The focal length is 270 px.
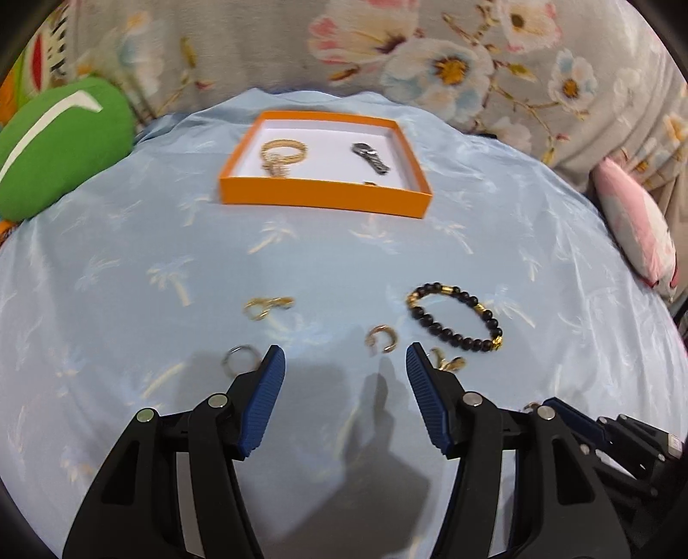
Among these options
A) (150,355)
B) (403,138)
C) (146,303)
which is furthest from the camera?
(403,138)

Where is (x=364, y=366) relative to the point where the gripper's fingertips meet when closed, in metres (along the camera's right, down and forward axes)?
(0.012, 0.014, 0.013)

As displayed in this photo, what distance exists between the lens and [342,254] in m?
0.206

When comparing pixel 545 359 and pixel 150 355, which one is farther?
pixel 545 359

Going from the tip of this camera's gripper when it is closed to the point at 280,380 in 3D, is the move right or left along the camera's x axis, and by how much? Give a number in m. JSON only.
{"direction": "left", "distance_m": 0.028}

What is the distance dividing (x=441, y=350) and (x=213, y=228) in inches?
8.05

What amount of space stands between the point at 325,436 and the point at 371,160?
1.012 feet

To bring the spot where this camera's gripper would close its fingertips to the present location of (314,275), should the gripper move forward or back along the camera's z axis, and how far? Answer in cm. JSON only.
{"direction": "forward", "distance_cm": 5.6}

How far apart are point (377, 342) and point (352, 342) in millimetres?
15

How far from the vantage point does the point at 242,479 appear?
3.55 inches

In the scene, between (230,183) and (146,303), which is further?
(230,183)

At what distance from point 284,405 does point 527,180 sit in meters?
0.495

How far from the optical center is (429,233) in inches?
9.67

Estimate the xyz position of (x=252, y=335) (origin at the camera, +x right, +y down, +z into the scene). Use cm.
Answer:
(-5.4, 3.3, 14.7)

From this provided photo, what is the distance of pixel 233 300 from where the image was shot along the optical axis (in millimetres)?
161

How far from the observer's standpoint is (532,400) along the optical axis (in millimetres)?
133

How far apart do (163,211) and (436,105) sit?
49.7cm

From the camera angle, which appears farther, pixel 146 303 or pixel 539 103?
pixel 539 103

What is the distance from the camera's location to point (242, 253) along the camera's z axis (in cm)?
19.2

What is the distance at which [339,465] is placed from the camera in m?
0.103

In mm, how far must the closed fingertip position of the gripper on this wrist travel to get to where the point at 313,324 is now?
34

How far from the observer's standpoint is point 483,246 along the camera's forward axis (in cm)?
24.7

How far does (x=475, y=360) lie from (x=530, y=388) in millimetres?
51

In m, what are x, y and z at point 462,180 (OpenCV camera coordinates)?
(0.173, -0.144, 0.341)

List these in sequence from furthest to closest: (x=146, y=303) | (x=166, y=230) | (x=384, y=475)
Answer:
(x=166, y=230) > (x=146, y=303) > (x=384, y=475)

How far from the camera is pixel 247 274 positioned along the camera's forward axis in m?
0.178

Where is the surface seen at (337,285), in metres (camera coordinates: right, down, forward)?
(-0.005, 0.005, 0.183)
